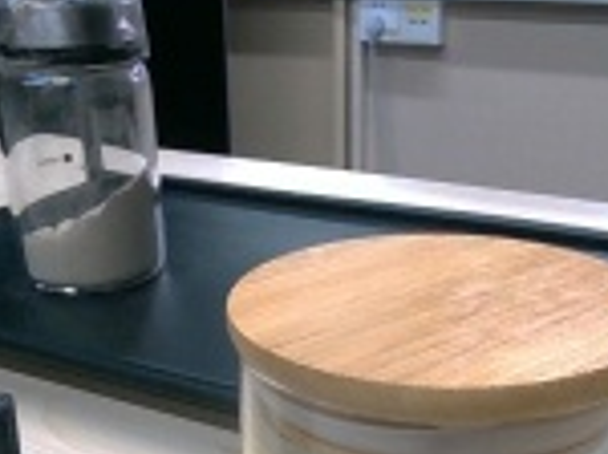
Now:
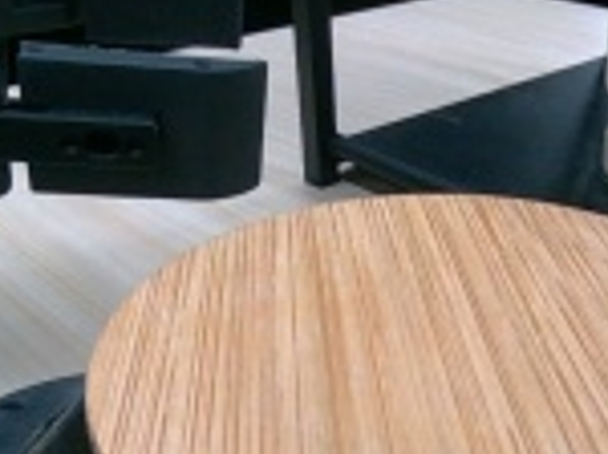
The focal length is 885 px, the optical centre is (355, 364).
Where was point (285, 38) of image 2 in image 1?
out of view
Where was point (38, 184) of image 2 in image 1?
out of view
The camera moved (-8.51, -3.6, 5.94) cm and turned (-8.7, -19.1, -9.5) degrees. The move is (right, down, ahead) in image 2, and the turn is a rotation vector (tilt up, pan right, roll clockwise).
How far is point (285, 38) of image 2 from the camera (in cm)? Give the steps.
Match in image 1: out of view, so can't triangulate
Estimated depth ≈ 53.2 cm
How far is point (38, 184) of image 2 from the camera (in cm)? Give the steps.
Match in image 1: out of view, so can't triangulate
Estimated depth ≈ 14.6 cm
